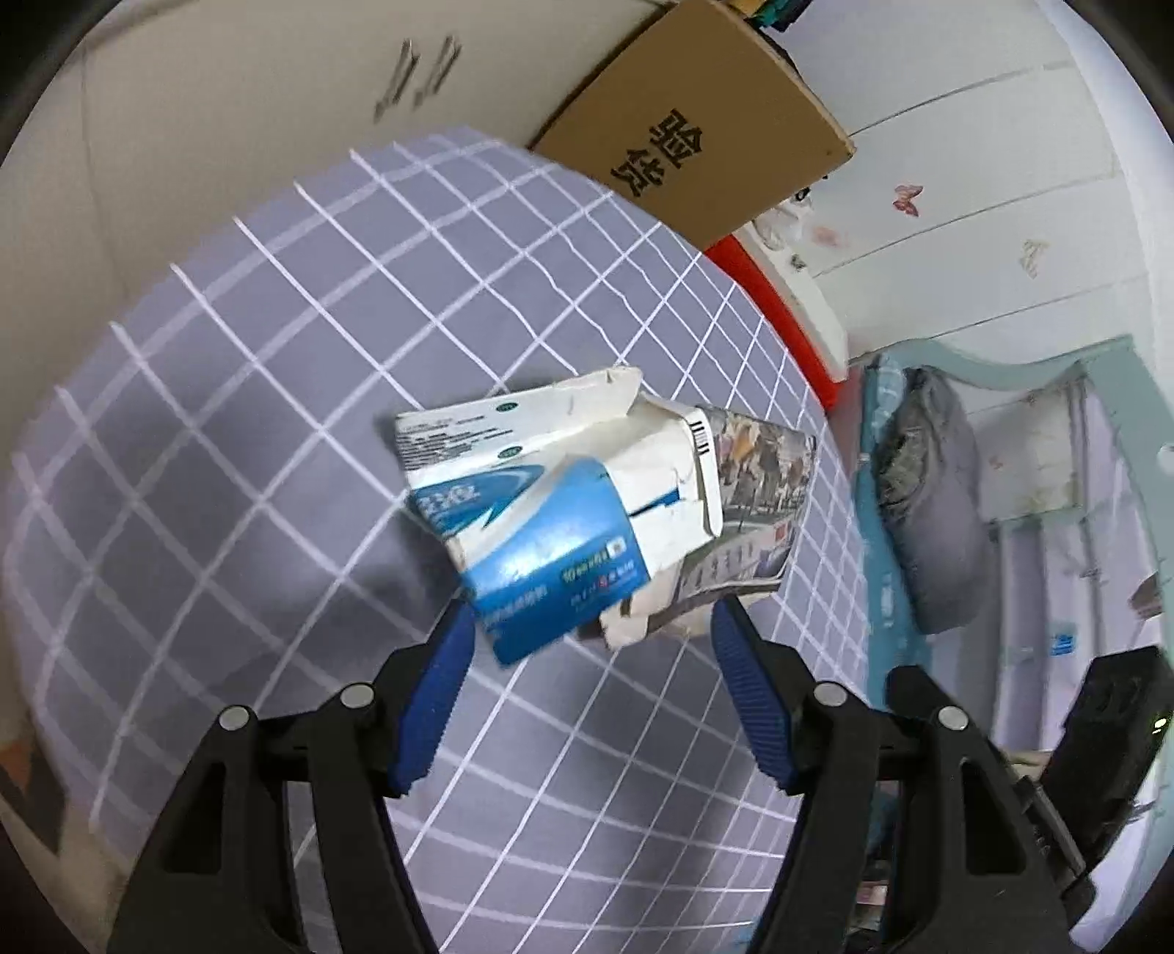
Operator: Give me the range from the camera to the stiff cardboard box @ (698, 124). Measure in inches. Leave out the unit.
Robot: 24.8
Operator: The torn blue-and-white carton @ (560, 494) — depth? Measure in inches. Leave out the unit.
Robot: 5.5
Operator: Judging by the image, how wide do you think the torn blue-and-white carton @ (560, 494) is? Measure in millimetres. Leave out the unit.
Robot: 78
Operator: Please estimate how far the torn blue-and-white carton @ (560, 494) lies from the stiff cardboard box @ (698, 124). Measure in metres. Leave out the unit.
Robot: 0.878
